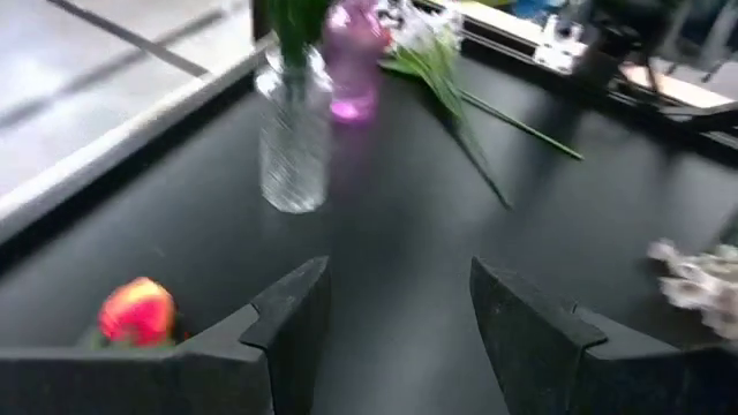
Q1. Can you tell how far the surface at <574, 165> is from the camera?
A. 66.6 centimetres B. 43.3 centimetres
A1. B

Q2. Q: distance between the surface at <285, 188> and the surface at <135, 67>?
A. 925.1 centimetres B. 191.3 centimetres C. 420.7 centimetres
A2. B

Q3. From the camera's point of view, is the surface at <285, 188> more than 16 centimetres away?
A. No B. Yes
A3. B

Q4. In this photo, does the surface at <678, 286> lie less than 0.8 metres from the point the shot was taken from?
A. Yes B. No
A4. A

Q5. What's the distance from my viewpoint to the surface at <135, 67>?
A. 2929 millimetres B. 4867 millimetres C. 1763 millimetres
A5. C

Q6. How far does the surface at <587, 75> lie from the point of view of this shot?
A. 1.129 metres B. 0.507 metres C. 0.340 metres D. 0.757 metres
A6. B

